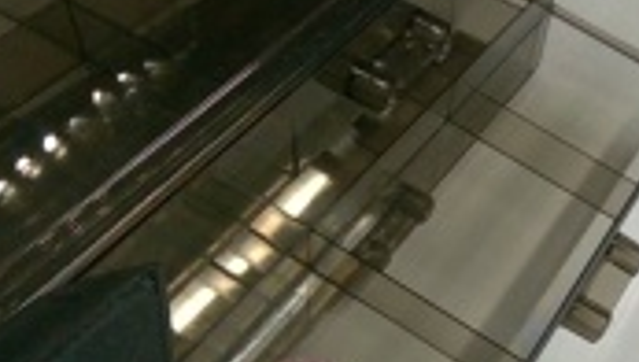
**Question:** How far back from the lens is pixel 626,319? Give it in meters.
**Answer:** 0.247 meters

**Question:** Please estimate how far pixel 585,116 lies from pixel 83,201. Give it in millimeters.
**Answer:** 215 millimeters

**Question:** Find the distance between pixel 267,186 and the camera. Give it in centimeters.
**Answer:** 18.8 centimeters

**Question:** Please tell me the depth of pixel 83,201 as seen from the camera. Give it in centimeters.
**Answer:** 15.1 centimeters

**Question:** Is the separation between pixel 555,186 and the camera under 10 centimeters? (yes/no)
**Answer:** no

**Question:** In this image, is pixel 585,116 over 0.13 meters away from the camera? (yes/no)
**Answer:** yes

